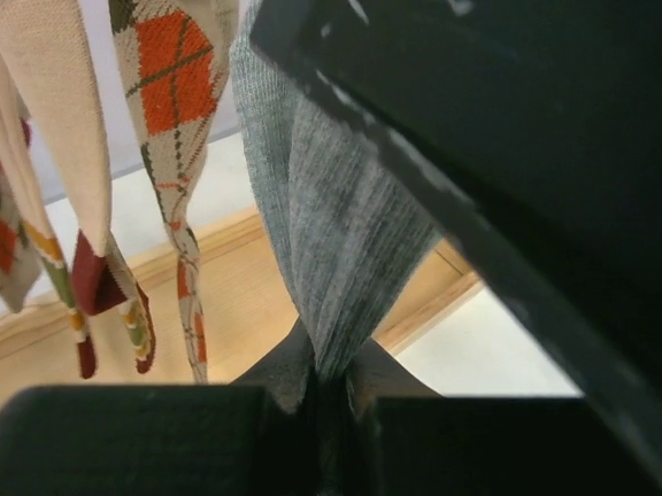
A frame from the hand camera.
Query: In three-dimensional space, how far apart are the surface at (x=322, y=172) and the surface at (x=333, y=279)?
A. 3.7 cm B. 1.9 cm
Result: B
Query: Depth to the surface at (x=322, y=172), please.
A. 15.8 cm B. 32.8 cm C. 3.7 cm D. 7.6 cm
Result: D
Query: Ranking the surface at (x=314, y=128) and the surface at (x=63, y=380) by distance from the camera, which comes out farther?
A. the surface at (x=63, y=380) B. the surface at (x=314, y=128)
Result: A
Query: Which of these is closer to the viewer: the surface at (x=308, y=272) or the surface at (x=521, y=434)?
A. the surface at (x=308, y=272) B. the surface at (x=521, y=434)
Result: B
